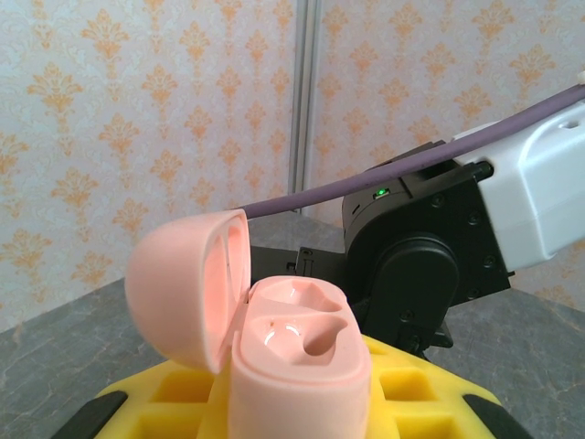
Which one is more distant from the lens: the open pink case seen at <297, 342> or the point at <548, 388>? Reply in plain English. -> Between the open pink case seen at <297, 342> and the point at <548, 388>, the greater distance from the camera belongs to the point at <548, 388>.
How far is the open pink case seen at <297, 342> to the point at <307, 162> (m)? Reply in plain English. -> From the open pink case seen at <297, 342> to the point at <307, 162> it is 0.80 meters.
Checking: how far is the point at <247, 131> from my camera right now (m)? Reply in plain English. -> The distance from the camera to the point at <247, 131> is 0.70 meters.
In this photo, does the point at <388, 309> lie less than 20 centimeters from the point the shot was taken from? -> Yes
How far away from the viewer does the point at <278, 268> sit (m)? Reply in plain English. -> In camera coordinates, the point at <278, 268> has a depth of 0.20 meters.
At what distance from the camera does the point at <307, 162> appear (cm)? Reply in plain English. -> The estimated depth of the point at <307, 162> from the camera is 84 centimeters.
